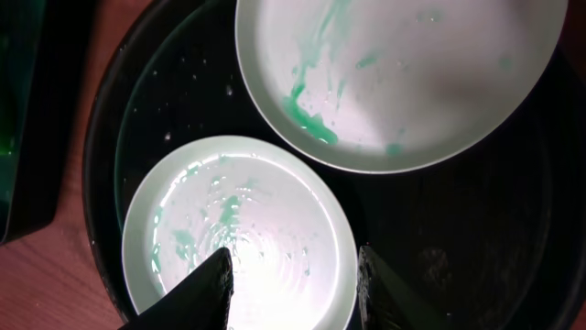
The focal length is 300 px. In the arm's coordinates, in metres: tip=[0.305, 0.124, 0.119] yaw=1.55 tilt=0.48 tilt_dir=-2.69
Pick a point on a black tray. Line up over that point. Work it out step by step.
Black tray: pixel (476, 239)
Spot straight below the gripper: (329, 212)
Error right in the image ≈ 0.095 m
Error up in the image ≈ -0.015 m
Image right, in the arm's axes = (cos(yaw), sin(yaw)) = (cos(1.55), sin(1.55)) = (0.021, 1.000)
Image up, in the arm's axes = (-sin(yaw), cos(yaw)) = (-1.000, 0.021)
Move = error right × image right + error up × image up = 0.095 × (0.021, 1.000) + (-0.015) × (-1.000, 0.021) = (0.017, 0.095) m
Goal = tip + move = (0.305, 0.124) + (0.017, 0.095) = (0.322, 0.219) m
Distance to move = √(0.017² + 0.095²) = 0.097 m
Lined up to begin with (within 0.02 m)? 0.097 ≥ 0.02, so no
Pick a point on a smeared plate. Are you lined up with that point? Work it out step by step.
Smeared plate: pixel (246, 228)
Spot straight below the gripper: (329, 212)
Error right in the image ≈ -0.065 m
Error up in the image ≈ -0.016 m
Image right, in the arm's axes = (cos(yaw), sin(yaw)) = (cos(1.55), sin(1.55)) = (0.021, 1.000)
Image up, in the arm's axes = (-sin(yaw), cos(yaw)) = (-1.000, 0.021)
Move = error right × image right + error up × image up = -0.065 × (0.021, 1.000) + (-0.016) × (-1.000, 0.021) = (0.015, -0.065) m
Goal = tip + move = (0.305, 0.124) + (0.015, -0.065) = (0.320, 0.059) m
Distance to move = √(0.015² + (-0.065)²) = 0.067 m
Lined up (within 0.02 m)? 0.067 ≥ 0.02, so no
